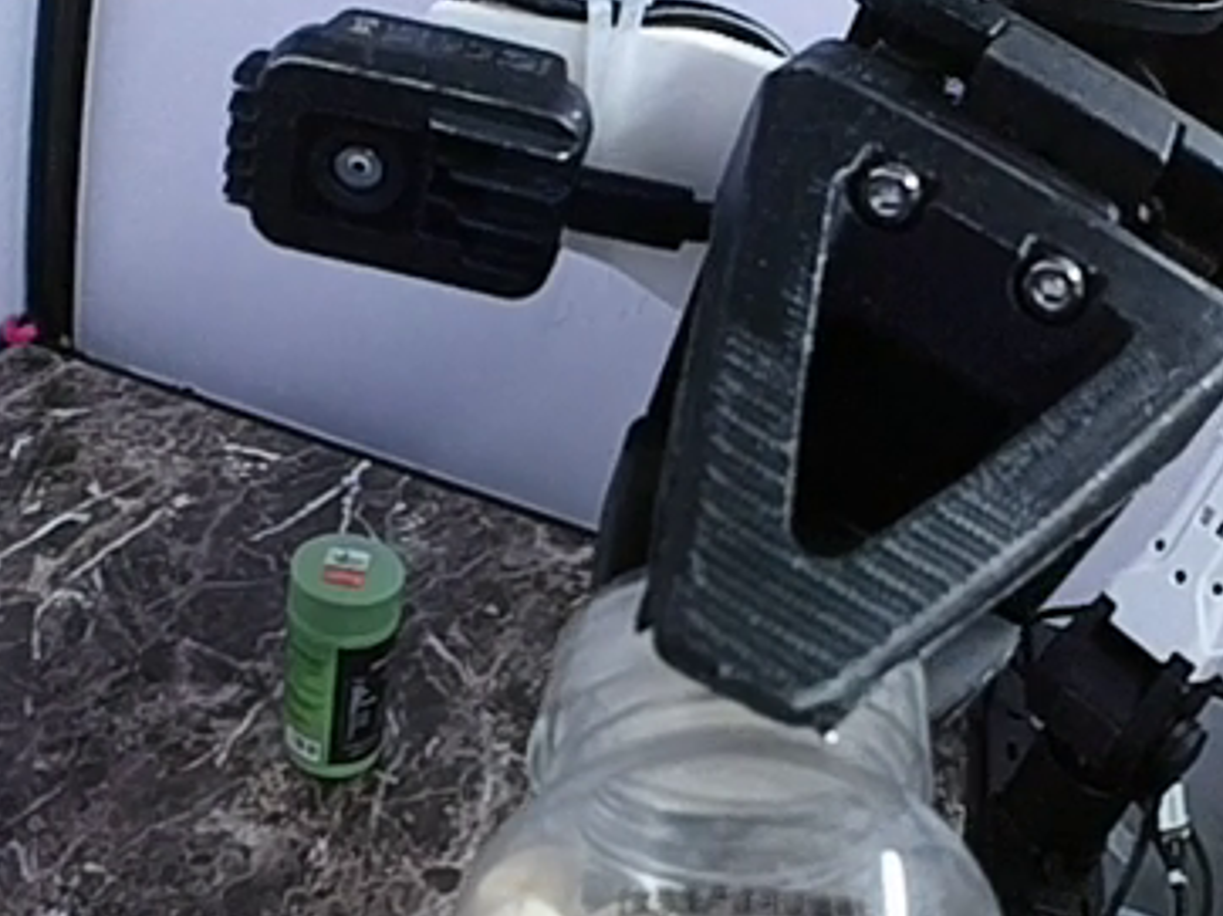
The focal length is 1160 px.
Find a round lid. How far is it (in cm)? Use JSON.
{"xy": [346, 579], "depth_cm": 46.9}
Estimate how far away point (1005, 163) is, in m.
0.128
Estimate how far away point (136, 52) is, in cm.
70.5
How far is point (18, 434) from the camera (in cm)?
65.7
